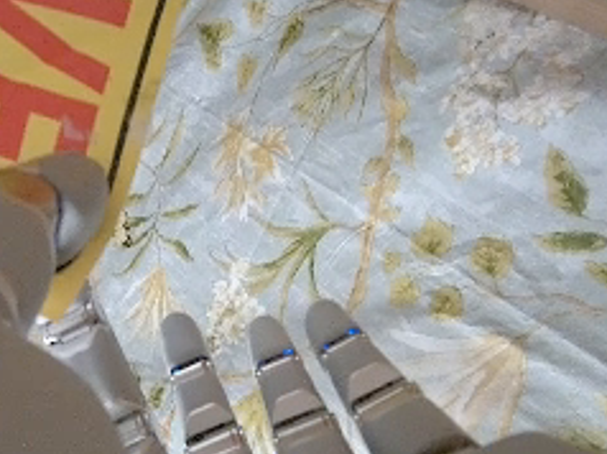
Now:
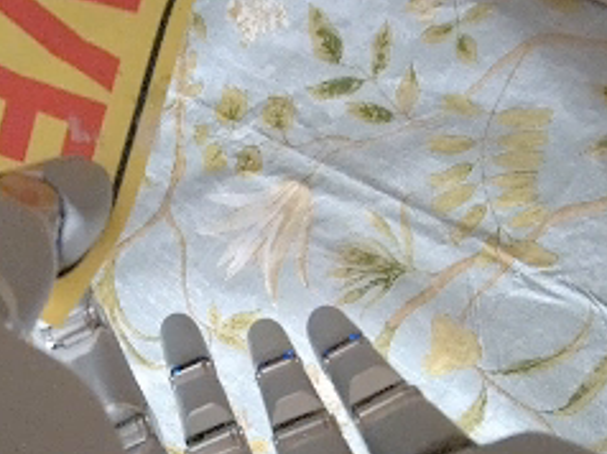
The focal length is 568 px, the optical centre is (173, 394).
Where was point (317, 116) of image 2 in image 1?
[543, 268]
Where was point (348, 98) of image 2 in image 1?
[588, 256]
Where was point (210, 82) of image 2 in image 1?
[410, 210]
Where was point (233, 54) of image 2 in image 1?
[443, 185]
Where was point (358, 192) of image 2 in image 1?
[589, 367]
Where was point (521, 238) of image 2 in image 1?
out of view
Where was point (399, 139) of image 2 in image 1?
out of view
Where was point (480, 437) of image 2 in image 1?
out of view
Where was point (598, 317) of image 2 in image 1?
out of view
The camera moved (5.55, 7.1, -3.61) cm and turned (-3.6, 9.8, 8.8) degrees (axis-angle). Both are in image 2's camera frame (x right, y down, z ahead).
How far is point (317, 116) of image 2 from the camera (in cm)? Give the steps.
Same point in image 1: (543, 268)
Lens distortion: small, but non-square pixels can throw off triangulation
Estimated depth ≈ 48.0 cm
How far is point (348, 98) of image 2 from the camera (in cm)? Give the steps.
Same point in image 1: (588, 256)
Lens distortion: small, but non-square pixels can throw off triangulation
Estimated depth ≈ 46.5 cm
